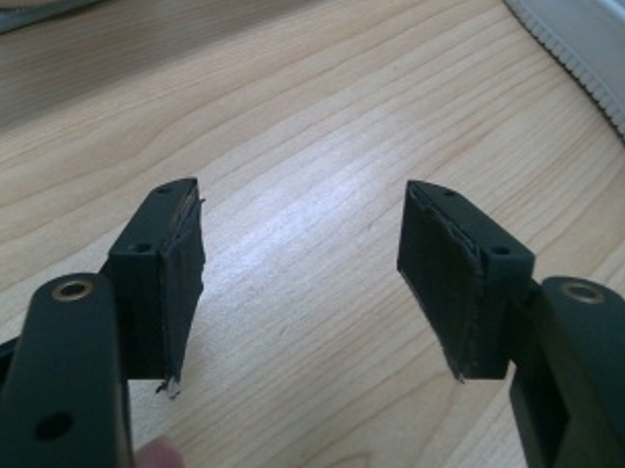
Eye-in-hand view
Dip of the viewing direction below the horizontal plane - 61°
